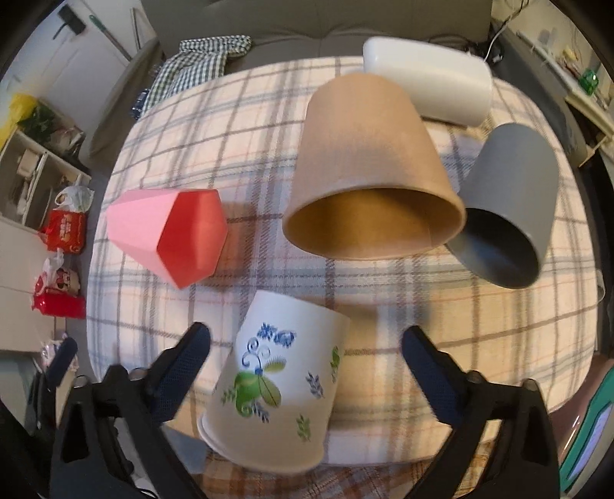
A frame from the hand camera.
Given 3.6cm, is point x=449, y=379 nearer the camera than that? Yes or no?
No.

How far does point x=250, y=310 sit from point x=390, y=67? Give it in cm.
I'd say 18.0cm.

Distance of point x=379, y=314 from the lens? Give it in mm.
Its depth is about 142mm.

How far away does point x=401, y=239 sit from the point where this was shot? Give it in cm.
14.3cm or so.

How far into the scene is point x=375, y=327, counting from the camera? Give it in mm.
The depth is 140mm.

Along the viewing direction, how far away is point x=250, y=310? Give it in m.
0.111m, roughly.

